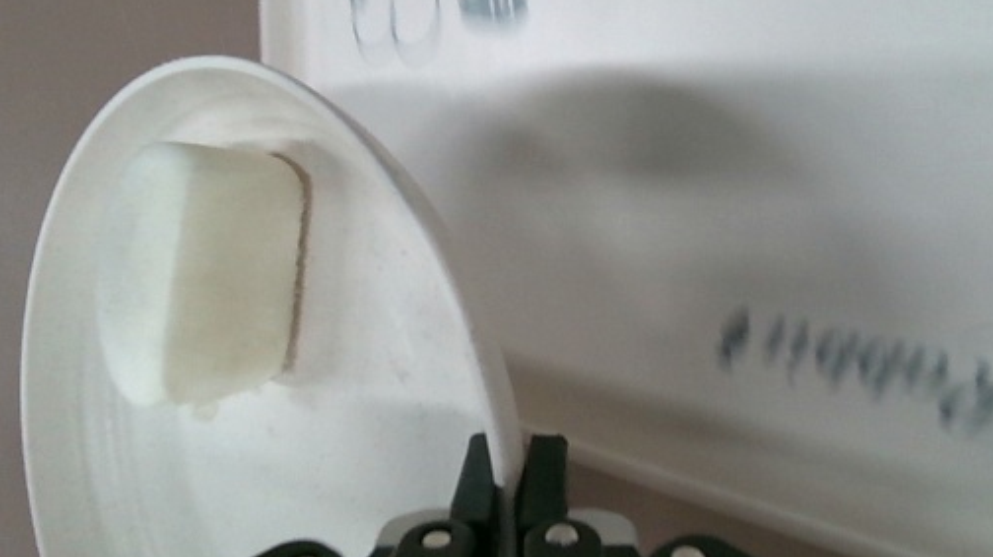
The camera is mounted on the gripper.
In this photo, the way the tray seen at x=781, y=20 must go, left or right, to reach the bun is left.
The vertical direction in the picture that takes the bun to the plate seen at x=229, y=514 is down.
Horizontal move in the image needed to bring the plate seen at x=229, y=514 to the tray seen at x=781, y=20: right.
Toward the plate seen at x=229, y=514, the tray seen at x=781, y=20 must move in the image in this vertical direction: down.
